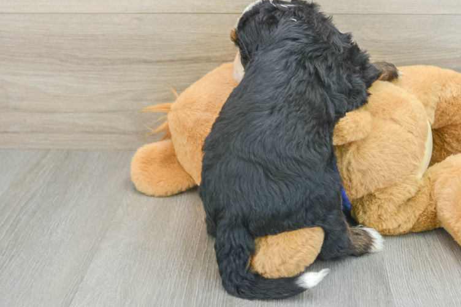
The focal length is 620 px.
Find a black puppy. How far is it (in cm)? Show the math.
Pixel: (282, 143)
Edge pixels: (260, 297), (302, 0)
Span in pixels = sqrt((302 - 260)^2 + (297 - 0)^2) = 300 px
Actual span: about 34.3 cm
Distance = focal length * actual span / span in pixels = 620 * 34.3 / 300 = 70.9 cm
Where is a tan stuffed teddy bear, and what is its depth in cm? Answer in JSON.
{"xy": [376, 167], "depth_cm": 76.4}
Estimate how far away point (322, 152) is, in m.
0.71
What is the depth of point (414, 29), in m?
0.94
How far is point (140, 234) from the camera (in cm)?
82.0
